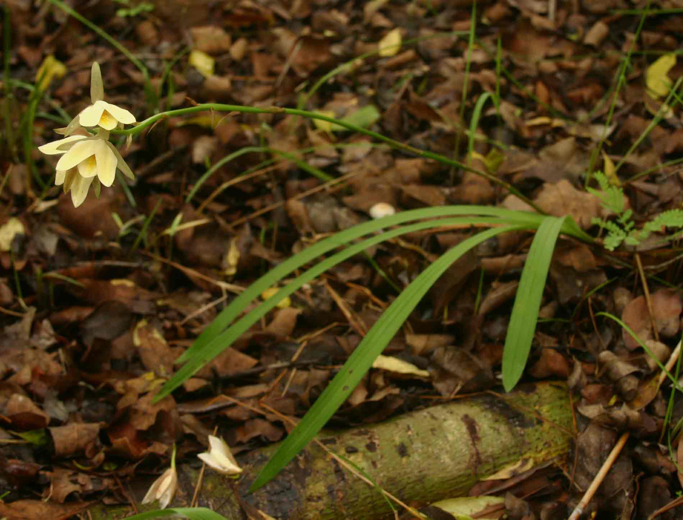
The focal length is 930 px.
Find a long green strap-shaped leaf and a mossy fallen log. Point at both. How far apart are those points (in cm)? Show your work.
Long green strap-shaped leaf: pixel (311, 253), depth ≈ 79.2 cm
Mossy fallen log: pixel (396, 458), depth ≈ 72.0 cm
Gap in the image plane ≈ 17.2 cm
Depth gap = 79.2 - 72.0 = 7.2 cm
Distance = sqrt(gap in the image plane^2 + depth gap^2) = sqrt(17.2^2 + 7.2^2) = 18.6 cm
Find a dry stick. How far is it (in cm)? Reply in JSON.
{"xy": [647, 296], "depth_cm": 76.6}
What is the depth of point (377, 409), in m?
0.75
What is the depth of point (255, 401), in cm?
77.8
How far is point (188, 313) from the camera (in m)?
0.87
